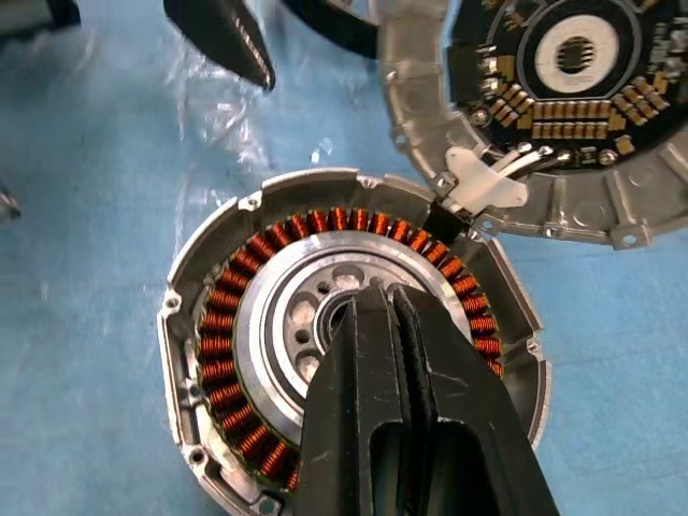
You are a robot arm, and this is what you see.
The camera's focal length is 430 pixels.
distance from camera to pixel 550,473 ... 13.0cm
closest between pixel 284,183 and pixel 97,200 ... pixel 284,183
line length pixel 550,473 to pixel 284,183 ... 12.0cm
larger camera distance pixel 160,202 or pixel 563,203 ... pixel 160,202
